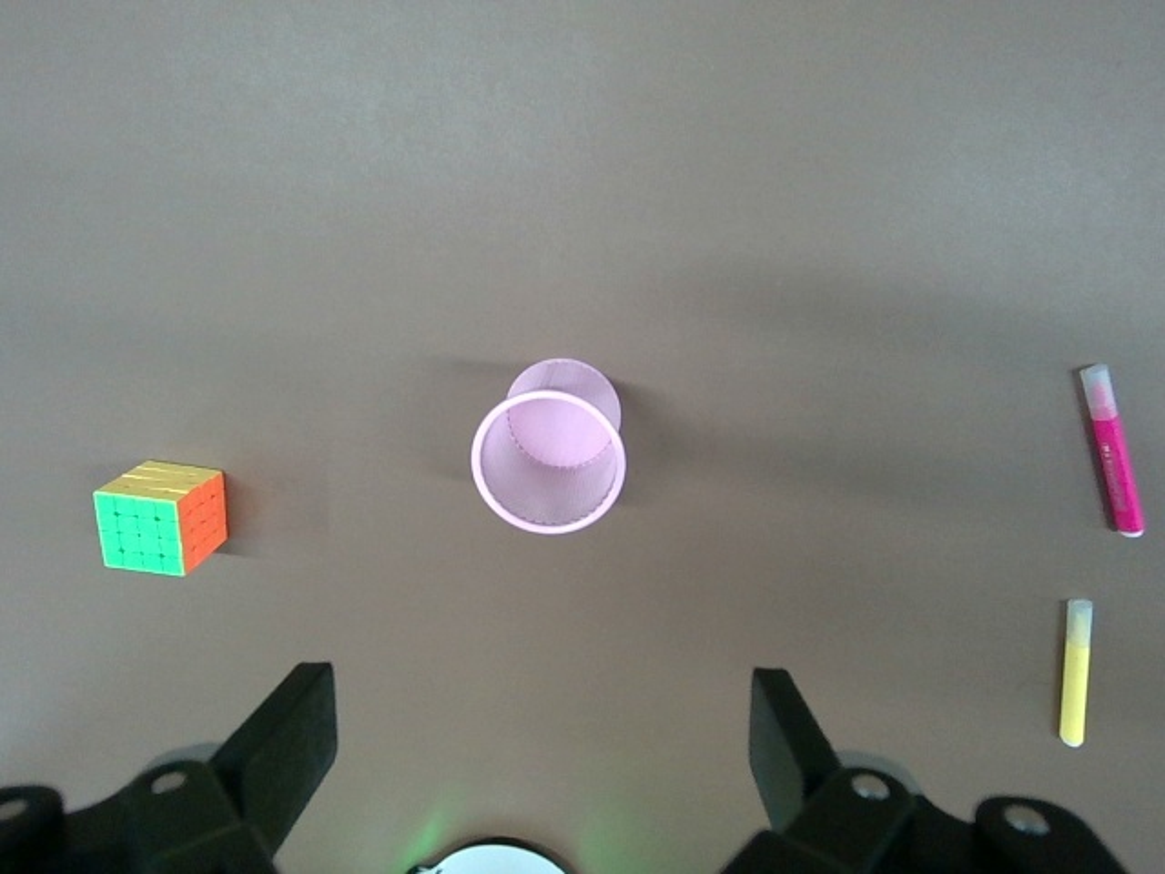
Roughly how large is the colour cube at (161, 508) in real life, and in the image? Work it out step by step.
Real span ≈ 8.1 cm
Edge pixels: (161, 463), (161, 572)
Span in pixels = 572 - 463 = 109 px
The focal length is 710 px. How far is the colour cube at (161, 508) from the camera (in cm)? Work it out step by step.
Distance = focal length * real span / span in pixels = 710 * 8.1 / 109 = 52.8 cm
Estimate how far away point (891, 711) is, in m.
0.57
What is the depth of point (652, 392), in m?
0.49
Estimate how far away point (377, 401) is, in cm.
50.4
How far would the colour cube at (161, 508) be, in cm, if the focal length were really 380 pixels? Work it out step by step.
Distance = focal length * real span / span in pixels = 380 * 8.1 / 109 = 28.2 cm
